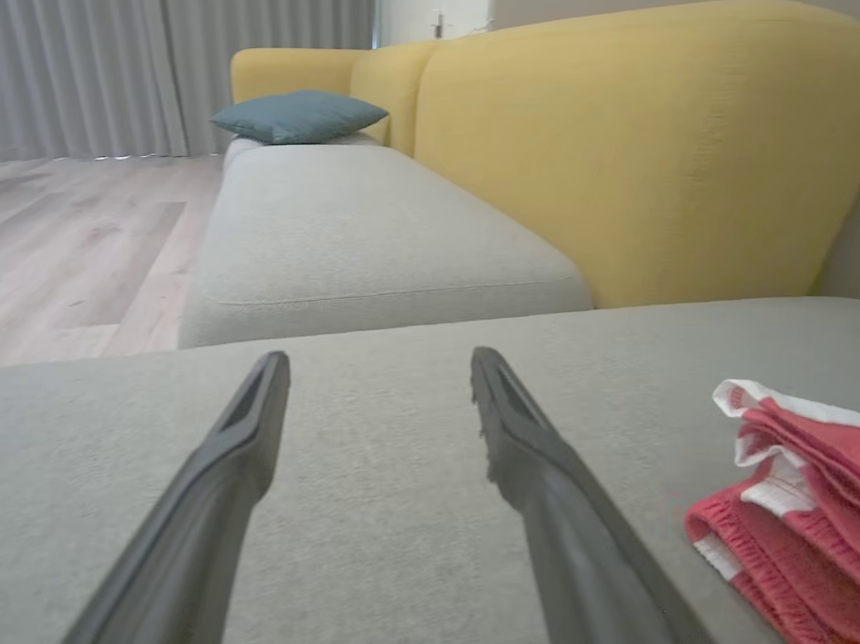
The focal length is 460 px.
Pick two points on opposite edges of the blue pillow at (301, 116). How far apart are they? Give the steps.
Physical size: about 65.5 cm
Edges: (211, 121), (387, 113)
Size in pixels = sqrt((387 - 211)^2 + (121 - 113)^2) = 176 px
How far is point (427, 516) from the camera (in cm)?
22.8
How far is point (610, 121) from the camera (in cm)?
64.2
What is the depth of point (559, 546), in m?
0.06
